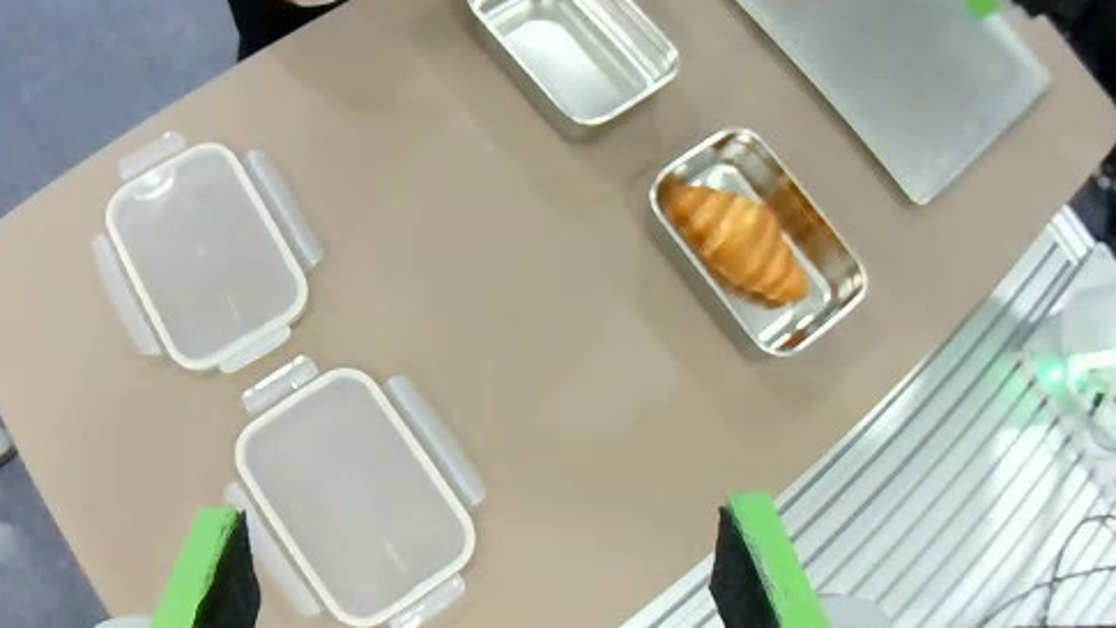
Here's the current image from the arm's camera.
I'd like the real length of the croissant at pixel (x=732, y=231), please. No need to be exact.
134 mm.
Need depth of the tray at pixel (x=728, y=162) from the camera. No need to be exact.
723 mm.
